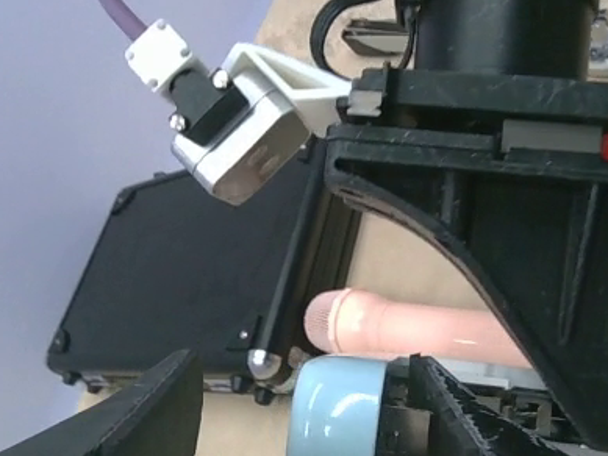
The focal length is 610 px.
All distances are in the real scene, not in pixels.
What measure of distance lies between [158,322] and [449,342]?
0.799ft

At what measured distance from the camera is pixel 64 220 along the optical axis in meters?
0.648

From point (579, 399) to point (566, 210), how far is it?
0.183 ft

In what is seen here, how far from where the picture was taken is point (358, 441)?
4.86 inches

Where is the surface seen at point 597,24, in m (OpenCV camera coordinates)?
(0.193, -0.134, 0.398)

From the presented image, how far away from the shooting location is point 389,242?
17.93 inches

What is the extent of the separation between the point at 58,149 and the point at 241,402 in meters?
0.347

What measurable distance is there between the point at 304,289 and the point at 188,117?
9.39 inches

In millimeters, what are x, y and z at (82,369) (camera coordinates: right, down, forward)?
(-193, 123, 532)

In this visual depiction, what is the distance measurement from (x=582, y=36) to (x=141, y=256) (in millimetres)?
444

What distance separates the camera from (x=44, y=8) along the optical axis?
2.111 ft

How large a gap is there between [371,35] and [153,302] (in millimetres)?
313

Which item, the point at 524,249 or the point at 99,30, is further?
the point at 99,30

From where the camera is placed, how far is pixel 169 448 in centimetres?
11.8

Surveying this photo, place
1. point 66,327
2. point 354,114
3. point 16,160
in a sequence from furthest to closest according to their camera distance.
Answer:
1. point 16,160
2. point 66,327
3. point 354,114

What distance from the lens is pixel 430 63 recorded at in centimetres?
19.4

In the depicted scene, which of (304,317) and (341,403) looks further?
(304,317)

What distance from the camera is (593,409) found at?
0.170 metres

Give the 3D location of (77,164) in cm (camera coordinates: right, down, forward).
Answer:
(-23.8, -6.6, 66.1)

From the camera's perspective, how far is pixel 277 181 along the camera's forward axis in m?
0.479

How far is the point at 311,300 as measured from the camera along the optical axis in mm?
424

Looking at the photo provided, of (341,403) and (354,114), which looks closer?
(341,403)

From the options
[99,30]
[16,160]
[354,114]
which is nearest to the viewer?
[354,114]
